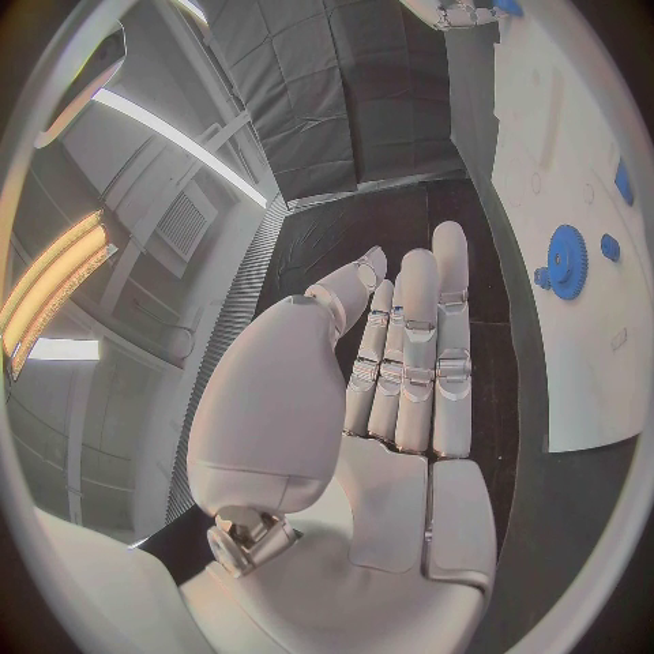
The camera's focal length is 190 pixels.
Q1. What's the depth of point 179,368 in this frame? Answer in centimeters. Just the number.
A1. 126

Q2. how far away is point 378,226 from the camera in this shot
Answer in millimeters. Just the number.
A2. 956

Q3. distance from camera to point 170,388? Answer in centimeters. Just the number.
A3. 118

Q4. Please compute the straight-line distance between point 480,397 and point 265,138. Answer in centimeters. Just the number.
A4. 163

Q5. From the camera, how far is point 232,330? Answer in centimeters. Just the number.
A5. 114

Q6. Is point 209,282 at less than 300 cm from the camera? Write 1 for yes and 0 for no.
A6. 1

